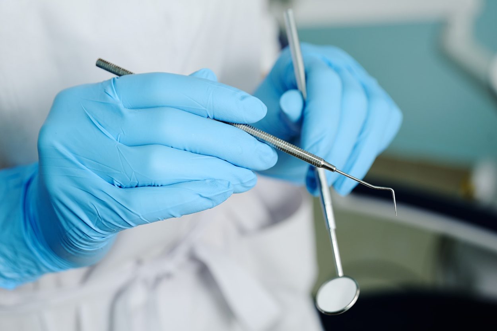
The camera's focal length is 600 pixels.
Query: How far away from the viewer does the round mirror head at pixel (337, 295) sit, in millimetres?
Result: roughly 298 mm
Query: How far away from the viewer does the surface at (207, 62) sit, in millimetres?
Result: roughly 385 mm
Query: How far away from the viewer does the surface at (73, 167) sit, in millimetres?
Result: roughly 289 mm
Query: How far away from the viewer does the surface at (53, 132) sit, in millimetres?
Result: roughly 284 mm
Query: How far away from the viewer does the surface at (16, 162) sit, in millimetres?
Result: roughly 338 mm
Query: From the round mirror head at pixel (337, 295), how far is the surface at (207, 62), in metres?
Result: roughly 0.17 m
